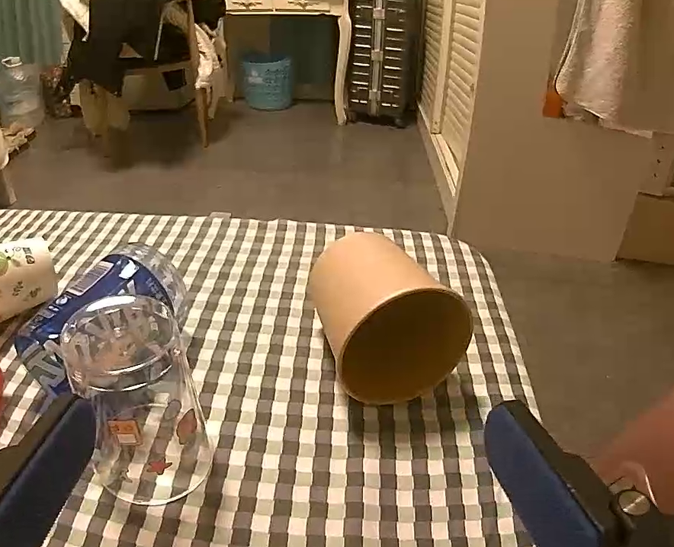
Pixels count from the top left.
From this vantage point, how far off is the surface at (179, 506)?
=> 22cm
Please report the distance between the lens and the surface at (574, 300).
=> 128cm
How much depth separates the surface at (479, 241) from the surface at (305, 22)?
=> 88cm
